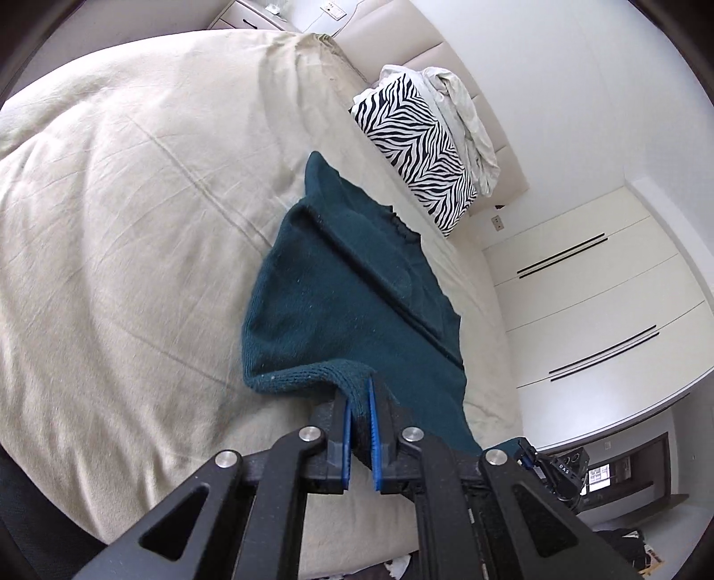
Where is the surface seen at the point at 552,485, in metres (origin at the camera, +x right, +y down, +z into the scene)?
(0.329, 0.300, 0.303)

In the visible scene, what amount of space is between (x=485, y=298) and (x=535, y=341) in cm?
111.6

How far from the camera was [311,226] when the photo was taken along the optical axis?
0.982 feet

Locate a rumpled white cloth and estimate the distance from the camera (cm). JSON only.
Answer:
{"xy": [463, 117], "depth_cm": 83.4}

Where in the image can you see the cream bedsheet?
[112, 223]

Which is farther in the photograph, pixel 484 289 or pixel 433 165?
pixel 484 289

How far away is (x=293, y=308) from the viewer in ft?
0.793

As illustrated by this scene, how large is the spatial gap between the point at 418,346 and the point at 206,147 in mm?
393

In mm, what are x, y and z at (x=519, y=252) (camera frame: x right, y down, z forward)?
(1533, -534, 2254)

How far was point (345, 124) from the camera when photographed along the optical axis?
57.5 centimetres

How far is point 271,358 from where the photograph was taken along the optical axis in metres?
0.202

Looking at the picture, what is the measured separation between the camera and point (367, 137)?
0.682 meters

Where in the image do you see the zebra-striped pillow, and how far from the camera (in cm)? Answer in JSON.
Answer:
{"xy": [416, 147], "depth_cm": 77.7}

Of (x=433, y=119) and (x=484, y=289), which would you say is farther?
(x=484, y=289)

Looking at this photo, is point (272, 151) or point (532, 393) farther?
point (532, 393)

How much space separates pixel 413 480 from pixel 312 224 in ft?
0.932

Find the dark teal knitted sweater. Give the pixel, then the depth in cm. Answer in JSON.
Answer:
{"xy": [339, 290], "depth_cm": 30.8}

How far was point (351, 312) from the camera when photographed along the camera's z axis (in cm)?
31.3

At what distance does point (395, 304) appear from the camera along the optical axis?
0.397m

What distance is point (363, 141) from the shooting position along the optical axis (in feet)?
2.088

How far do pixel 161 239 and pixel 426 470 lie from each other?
0.206m
